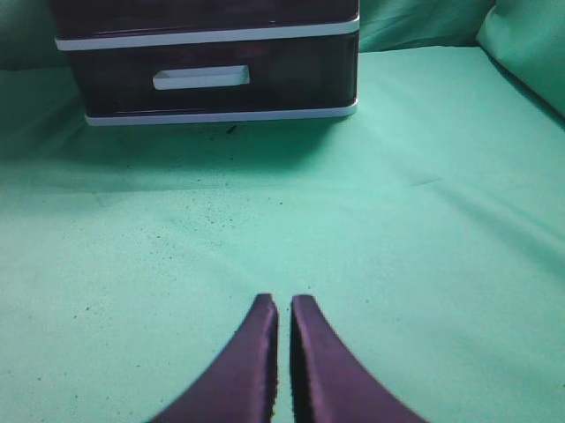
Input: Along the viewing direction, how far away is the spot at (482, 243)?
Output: around 11.8 inches
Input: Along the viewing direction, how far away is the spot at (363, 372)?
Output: around 3.1 inches
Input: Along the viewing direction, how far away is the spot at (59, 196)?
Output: around 15.7 inches
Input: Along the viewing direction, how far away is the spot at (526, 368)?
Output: around 8.9 inches
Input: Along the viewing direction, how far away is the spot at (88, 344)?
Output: around 10.5 inches
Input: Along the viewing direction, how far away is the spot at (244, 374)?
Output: around 3.0 inches
